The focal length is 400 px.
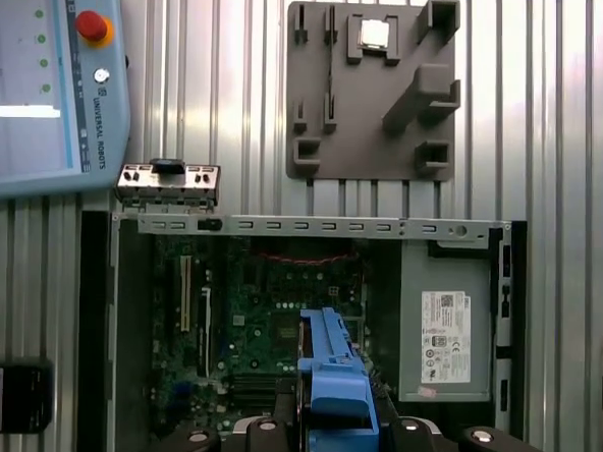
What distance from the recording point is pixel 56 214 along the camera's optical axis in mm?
484

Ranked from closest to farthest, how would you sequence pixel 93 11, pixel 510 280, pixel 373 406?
pixel 373 406, pixel 510 280, pixel 93 11

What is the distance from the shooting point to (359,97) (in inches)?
19.34

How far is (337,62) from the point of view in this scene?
0.491 m

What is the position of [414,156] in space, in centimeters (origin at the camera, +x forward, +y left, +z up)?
(49.3, -13.8, 8.5)

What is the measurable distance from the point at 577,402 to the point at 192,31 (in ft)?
2.206

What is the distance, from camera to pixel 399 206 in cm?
49.6

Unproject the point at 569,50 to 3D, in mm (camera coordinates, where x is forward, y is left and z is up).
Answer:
(513, -346, 226)

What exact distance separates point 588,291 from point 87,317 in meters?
0.567

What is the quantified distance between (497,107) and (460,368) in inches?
13.41

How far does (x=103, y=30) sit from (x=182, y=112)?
0.379ft

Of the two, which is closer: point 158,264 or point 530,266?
point 158,264

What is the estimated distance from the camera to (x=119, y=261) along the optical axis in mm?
324

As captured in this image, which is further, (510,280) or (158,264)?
(158,264)

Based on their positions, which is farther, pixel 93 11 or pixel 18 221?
pixel 18 221

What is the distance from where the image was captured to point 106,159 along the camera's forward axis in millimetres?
448

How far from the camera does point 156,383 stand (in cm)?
46.3

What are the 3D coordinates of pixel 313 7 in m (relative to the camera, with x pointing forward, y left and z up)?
(0.493, -0.014, 0.266)

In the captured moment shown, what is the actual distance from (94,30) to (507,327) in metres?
0.502

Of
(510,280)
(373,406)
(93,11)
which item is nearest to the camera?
(373,406)

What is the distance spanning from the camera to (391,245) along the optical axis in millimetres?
371

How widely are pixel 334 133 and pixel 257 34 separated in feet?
0.516

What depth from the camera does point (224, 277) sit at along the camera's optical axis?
1.534 feet
